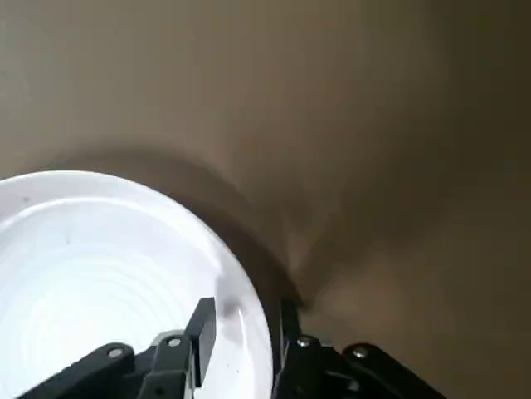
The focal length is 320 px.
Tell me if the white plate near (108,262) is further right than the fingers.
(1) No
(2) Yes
1
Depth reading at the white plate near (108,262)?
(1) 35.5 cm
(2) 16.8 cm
2
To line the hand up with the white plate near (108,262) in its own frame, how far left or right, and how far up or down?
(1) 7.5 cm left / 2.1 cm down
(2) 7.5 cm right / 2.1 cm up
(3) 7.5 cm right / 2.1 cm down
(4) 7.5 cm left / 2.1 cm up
4
